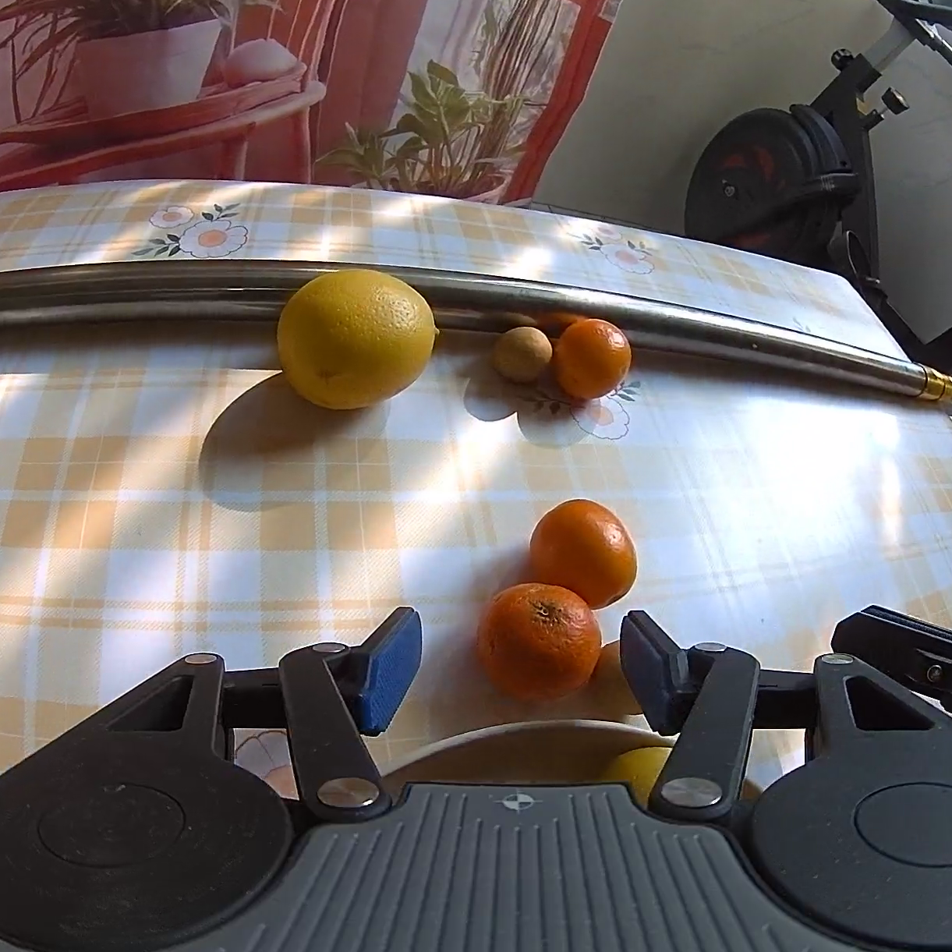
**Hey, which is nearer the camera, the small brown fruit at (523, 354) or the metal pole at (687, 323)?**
The small brown fruit

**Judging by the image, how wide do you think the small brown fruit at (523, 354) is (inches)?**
1.0 in

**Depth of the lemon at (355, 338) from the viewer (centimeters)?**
19.1 cm

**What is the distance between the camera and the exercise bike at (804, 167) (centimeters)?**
91.2 cm

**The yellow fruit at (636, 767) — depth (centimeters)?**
14.6 cm

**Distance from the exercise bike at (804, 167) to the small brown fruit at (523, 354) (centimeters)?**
103.0 cm

